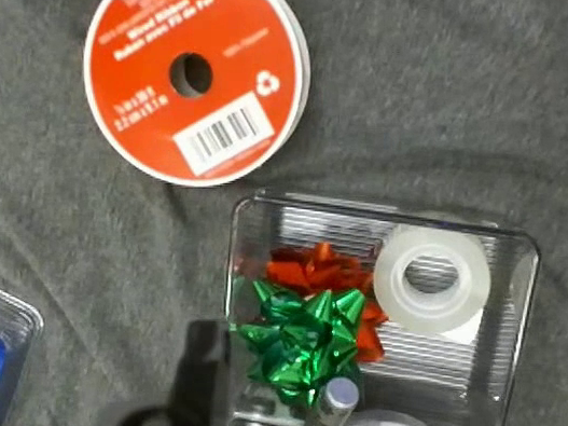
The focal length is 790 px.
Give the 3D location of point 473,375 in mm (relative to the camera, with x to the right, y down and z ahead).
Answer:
(94, 81, 384)

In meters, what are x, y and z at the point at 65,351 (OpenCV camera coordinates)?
(-0.122, 0.077, 0.440)

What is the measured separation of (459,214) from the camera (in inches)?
14.61

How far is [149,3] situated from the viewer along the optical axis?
1.163 ft

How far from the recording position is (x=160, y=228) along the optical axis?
0.408 meters

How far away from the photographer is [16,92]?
404 mm

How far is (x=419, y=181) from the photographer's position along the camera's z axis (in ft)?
1.220

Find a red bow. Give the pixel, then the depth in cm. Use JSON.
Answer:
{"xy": [314, 266], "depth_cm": 37.5}

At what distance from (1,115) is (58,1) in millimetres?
67

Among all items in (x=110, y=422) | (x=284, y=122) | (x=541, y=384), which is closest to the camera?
(x=284, y=122)

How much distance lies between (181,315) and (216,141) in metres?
0.104

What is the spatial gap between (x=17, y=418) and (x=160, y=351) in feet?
0.342

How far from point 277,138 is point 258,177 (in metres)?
0.037

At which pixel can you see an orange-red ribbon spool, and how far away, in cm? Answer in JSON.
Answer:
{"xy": [211, 52], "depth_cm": 35.4}

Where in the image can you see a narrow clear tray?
[443, 371]

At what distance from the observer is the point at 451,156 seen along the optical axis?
14.41 inches

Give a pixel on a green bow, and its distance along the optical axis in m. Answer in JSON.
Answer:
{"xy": [303, 339], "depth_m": 0.354}

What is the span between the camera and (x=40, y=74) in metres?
0.398

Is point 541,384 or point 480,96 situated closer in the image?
point 480,96

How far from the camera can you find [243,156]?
36.3 centimetres

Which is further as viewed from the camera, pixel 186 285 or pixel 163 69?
pixel 186 285
